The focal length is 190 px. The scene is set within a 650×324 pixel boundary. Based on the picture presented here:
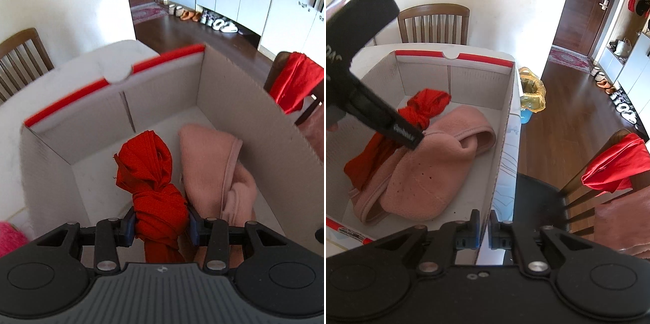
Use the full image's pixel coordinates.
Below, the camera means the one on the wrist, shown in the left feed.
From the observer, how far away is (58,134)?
17.6cm

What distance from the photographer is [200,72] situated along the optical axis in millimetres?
205

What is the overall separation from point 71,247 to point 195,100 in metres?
0.24

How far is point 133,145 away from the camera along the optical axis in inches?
6.14

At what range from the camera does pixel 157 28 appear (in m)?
1.73

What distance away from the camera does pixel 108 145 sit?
0.24 m

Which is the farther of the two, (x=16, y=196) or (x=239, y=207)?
(x=16, y=196)

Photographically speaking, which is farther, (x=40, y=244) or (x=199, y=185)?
(x=199, y=185)

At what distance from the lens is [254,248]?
0.218 feet

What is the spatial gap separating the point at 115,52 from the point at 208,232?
1.272 ft

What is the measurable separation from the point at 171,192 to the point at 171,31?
2112 mm

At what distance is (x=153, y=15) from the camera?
1875mm

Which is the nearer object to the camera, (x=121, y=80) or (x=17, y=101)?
(x=121, y=80)

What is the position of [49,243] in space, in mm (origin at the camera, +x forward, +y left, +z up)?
(74, 56, -40)

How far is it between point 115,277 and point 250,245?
60mm

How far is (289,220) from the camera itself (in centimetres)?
16.5

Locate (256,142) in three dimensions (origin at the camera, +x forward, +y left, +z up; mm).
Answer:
(177, -98, 21)

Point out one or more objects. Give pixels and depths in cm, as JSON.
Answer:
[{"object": "pink fleece garment", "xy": [213, 162], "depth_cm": 17.8}, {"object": "knotted red cloth", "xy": [154, 174], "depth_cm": 14.2}, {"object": "white cardboard box", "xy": [251, 119], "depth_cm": 16.9}]
